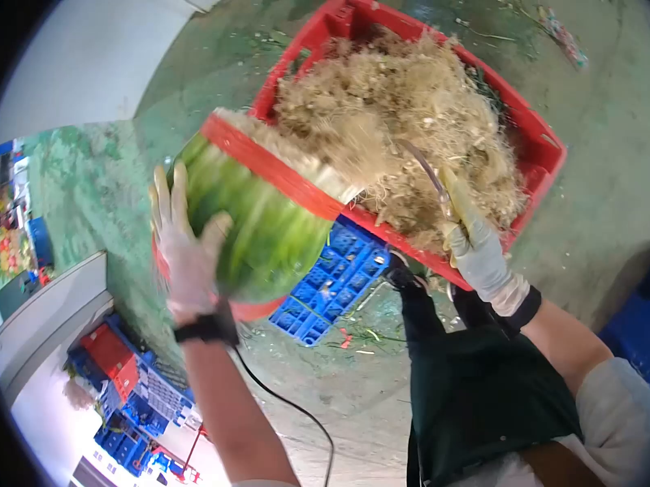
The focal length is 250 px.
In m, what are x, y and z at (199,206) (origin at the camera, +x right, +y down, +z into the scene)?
(-0.152, -0.044, 0.272)

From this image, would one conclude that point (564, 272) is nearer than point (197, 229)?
No

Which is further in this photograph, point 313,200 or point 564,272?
point 564,272

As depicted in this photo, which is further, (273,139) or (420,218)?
(420,218)

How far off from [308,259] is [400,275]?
0.497 meters

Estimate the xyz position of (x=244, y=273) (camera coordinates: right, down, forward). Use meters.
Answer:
(-0.098, 0.035, 0.290)

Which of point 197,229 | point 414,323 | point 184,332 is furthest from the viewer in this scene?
point 414,323

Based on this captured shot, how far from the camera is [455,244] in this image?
0.273m

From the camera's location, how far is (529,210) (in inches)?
15.70

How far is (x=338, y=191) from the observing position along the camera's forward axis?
0.330 meters

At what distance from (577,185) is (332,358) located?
52.57 inches

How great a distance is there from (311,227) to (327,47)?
0.473m

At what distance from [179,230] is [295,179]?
0.151m

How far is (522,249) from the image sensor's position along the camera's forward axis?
704 mm

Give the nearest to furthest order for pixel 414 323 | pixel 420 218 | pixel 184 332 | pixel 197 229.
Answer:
pixel 184 332 < pixel 197 229 < pixel 420 218 < pixel 414 323

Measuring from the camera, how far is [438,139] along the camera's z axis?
1.214ft

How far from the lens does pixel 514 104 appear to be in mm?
349

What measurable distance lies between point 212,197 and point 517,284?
0.383 metres

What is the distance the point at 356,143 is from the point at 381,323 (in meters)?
0.815

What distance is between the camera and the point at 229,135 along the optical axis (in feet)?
0.888

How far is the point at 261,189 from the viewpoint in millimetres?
269

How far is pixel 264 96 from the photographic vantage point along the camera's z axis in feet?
1.456

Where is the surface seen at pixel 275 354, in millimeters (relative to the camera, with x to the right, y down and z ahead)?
(-252, 537, 1117)
